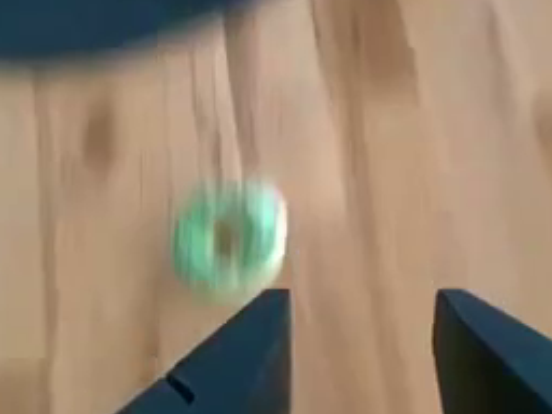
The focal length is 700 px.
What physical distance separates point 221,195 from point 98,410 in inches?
3.98

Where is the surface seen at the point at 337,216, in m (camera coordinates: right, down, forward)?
(0.027, 0.004, 0.302)

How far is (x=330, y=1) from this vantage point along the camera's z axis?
0.340 meters

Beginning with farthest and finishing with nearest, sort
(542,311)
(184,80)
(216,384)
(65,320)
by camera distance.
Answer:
(184,80) → (65,320) → (542,311) → (216,384)

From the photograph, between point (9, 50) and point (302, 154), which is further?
point (9, 50)

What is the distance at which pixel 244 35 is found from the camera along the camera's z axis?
0.341m

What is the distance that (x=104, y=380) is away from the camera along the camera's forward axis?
0.958ft

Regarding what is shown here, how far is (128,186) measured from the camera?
322 millimetres

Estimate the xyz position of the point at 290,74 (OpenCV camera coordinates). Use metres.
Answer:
(0.007, -0.062, 0.329)

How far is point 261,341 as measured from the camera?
85mm

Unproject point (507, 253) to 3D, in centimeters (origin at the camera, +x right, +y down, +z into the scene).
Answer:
(9.6, 1.9, 28.5)

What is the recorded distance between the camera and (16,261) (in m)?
0.317

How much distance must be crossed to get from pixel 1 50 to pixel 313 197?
18.0cm

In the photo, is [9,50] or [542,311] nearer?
[542,311]

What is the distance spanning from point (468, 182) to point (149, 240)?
0.462 feet

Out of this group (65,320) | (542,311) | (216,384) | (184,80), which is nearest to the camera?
(216,384)

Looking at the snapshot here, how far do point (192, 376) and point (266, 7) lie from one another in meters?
0.292

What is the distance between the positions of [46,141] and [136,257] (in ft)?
0.252

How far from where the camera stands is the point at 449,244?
0.951ft

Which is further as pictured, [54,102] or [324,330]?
[54,102]

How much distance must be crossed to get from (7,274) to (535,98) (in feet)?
0.812

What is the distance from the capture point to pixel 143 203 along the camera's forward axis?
0.317 m

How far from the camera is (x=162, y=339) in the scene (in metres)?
0.294
